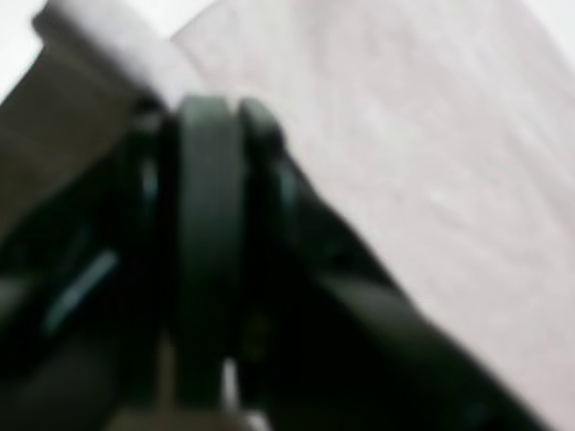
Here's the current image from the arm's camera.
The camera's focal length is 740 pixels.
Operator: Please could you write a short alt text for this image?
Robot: Blurry close-up of a dark gripper at a light-coloured cloth.
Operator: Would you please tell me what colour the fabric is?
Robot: The fabric is a pale pinkish grey.
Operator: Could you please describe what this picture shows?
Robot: This blurry close-up shows a dark gripper in front of a pale, pinkish-grey piece of fabric with a folded edge, against a bright white background.
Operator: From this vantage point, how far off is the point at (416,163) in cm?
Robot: 29.9 cm
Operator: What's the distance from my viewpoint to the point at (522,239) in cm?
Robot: 32.2 cm
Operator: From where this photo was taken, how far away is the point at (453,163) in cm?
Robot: 31.1 cm
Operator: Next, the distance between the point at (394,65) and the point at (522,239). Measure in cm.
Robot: 8.9 cm
